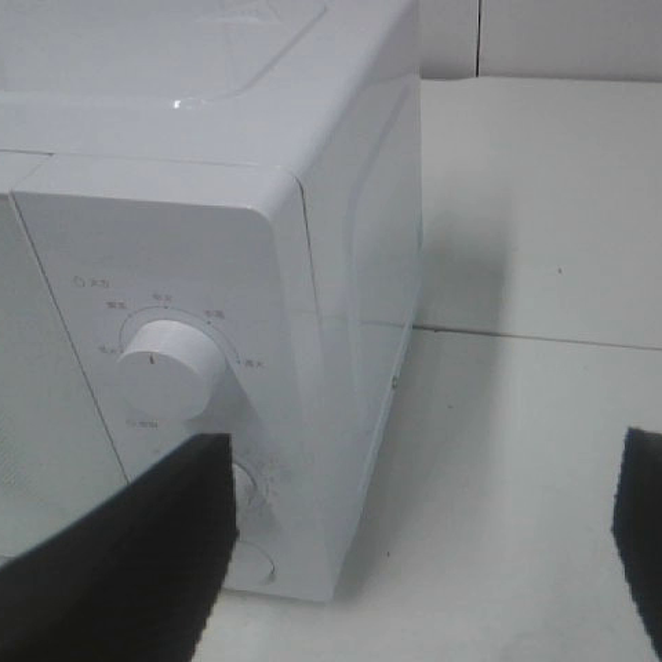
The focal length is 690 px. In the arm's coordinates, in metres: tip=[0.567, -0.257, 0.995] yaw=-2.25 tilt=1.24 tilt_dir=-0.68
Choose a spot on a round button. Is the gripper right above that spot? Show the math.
Round button: at (170, 366)
Where the gripper would land: below the picture
Gap right in the picture ~ -0.090 m
Gap up in the picture ~ 0.108 m
Picture right, in the arm's axes = (cos(yaw), sin(yaw)) = (cos(-2.25), sin(-2.25)) = (-0.628, -0.778)
Picture up, in the arm's axes = (-sin(yaw), cos(yaw)) = (0.778, -0.628)
Move = gap right * picture right + gap up * picture up = -0.090 * (-0.628, -0.778) + 0.108 * (0.778, -0.628) = (0.141, 0.002) m
New position = tip + move = (0.567, -0.257) + (0.141, 0.002) = (0.708, -0.255) m
Distance to move = sqrt(0.141**2 + 0.002**2) = 0.141 m
Lined up (within 0.02 m)? 0.141 >= 0.02, so no
